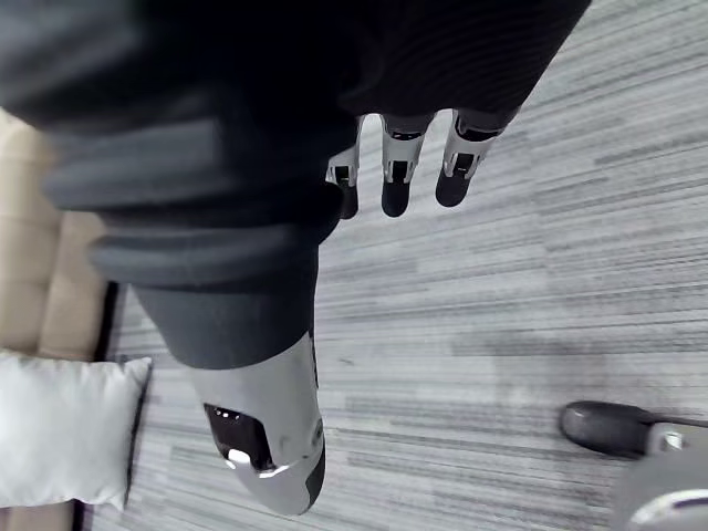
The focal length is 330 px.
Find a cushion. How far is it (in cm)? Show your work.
Location: (68, 412)
Opposite edges: (72, 498), (75, 361)
Size in pixels = √((75 - 72)² + (498 - 361)²) = 137 px
True size ≈ 35.8 cm
Distance = focal length · true size / size in pixels = 330 · 35.8 / 137 = 86.2 cm
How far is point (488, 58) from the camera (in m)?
0.064
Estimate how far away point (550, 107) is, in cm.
60.8
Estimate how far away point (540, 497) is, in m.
0.491
